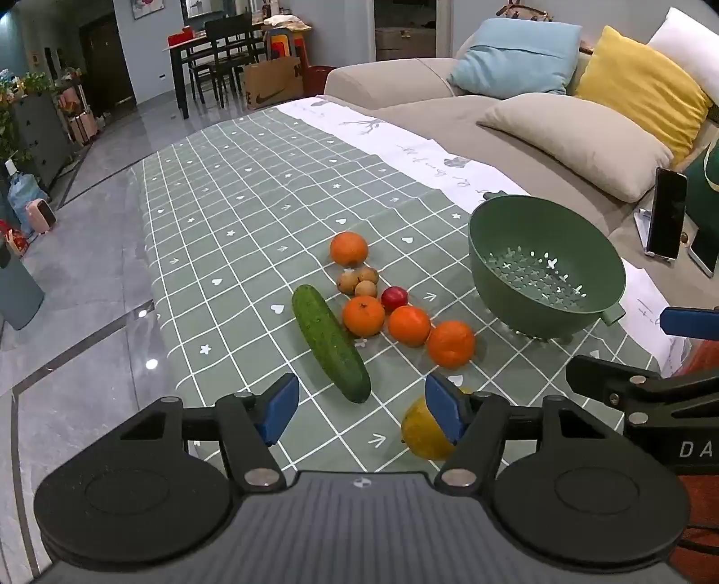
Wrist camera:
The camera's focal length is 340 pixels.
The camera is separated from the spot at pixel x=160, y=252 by 47.0 cm.
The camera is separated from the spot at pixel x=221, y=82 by 250.7 cm.
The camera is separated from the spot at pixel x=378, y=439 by 28.0 cm.
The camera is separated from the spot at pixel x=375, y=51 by 214.9 cm.
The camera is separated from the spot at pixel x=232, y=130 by 81.1 cm.
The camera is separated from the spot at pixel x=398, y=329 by 32.3 cm.
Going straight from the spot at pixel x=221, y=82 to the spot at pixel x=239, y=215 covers 299.9 cm.
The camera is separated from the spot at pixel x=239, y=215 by 51.8 cm.
